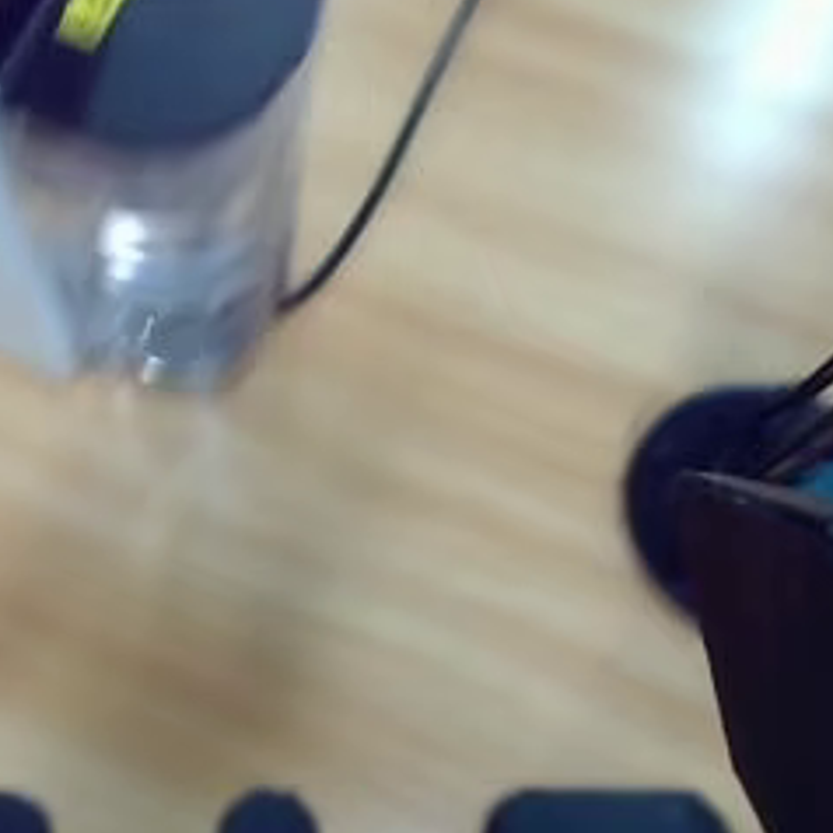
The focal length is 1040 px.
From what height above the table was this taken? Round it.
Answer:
40 cm
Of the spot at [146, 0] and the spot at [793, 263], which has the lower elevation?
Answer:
the spot at [793, 263]
